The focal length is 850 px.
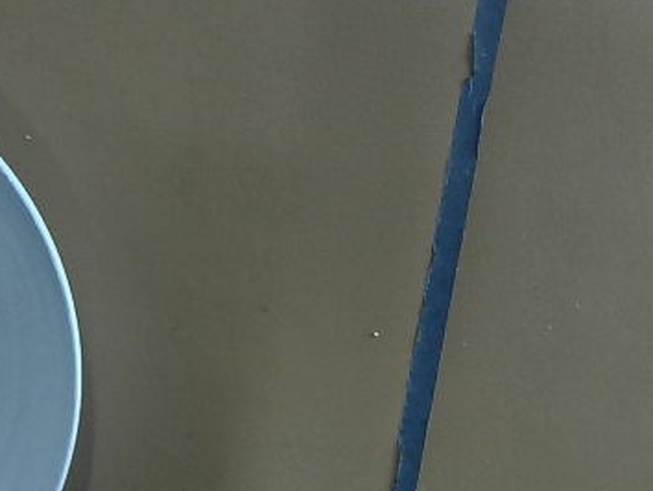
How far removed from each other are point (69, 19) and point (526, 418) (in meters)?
0.220

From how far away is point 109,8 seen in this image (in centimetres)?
30.9

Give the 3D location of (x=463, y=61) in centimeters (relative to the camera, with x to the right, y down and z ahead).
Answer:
(4.9, -6.5, 30.9)

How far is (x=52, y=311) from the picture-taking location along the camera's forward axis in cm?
30.1

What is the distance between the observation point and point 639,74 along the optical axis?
308 mm

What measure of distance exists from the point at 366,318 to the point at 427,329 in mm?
23

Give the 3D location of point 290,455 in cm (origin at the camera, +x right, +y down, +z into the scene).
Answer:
(-1.3, 7.8, 31.3)

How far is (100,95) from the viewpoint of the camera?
310mm

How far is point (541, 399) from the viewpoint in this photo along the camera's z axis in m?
0.312

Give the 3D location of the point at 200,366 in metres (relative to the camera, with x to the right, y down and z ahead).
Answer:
(-0.047, 0.045, 0.312)

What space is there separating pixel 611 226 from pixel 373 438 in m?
0.115

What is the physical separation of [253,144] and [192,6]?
5.4cm

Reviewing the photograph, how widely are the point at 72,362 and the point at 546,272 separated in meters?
0.173

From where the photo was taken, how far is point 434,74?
0.309m

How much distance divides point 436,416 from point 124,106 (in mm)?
160

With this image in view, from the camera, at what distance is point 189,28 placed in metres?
0.309

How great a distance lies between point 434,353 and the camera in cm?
31.2

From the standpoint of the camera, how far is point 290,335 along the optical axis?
312mm
